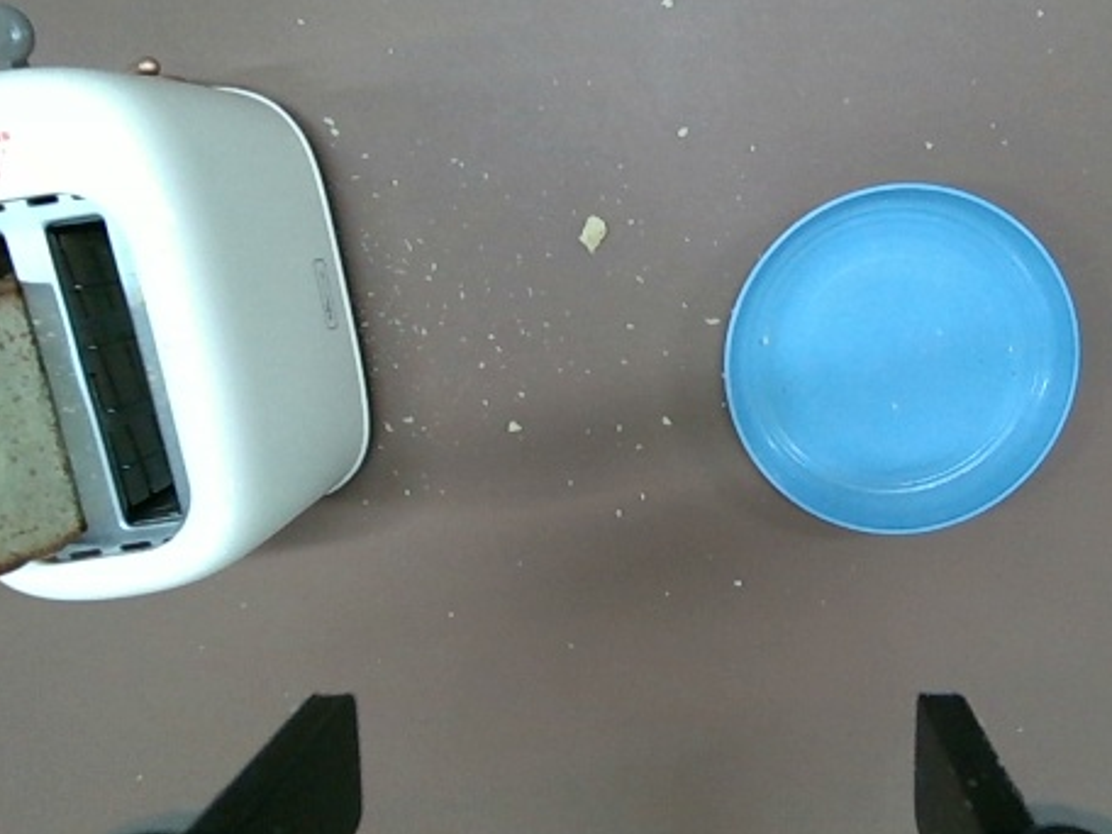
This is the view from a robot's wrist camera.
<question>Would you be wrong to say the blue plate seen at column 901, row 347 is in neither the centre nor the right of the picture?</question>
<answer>yes</answer>
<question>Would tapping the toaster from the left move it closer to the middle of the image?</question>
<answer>yes</answer>
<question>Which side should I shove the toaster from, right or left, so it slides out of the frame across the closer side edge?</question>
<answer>right</answer>
